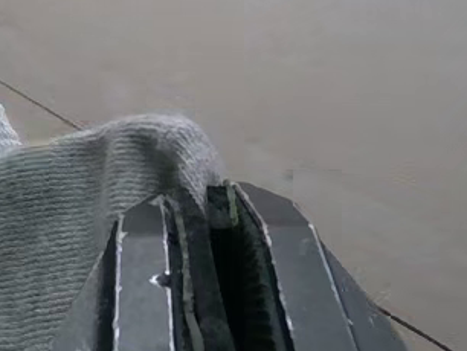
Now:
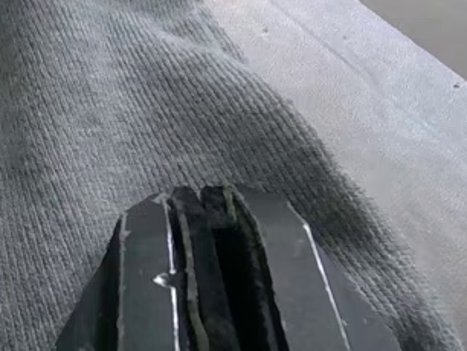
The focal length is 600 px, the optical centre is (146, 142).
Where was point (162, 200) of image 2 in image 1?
on the gripper
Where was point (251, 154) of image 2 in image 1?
out of view
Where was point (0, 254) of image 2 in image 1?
out of view
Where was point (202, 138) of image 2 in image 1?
out of view
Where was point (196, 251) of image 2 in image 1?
on the gripper
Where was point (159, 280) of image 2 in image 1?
on the gripper
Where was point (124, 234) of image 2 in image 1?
on the gripper
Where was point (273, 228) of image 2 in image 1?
on the gripper
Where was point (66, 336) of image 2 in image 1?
on the gripper
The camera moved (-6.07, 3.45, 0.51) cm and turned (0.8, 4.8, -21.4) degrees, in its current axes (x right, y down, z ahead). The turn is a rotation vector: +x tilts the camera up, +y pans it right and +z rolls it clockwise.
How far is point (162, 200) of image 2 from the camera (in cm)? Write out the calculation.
In image 1: it moves with the camera, so can't triangulate
Estimated depth ≈ 8.8 cm
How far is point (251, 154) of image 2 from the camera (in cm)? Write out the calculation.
In image 1: out of view, so can't triangulate
Estimated depth ≈ 10.8 cm
